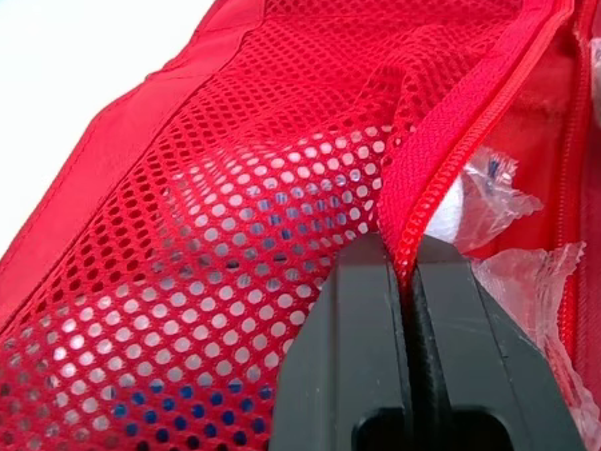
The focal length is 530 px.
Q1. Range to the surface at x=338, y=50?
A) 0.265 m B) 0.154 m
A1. B)

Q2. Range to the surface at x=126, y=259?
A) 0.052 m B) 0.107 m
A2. B)

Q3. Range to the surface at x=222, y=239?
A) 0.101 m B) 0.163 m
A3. A)

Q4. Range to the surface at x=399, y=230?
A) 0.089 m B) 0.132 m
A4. A)

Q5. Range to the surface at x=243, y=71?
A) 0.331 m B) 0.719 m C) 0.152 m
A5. C)

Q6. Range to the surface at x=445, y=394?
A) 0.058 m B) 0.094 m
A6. A)

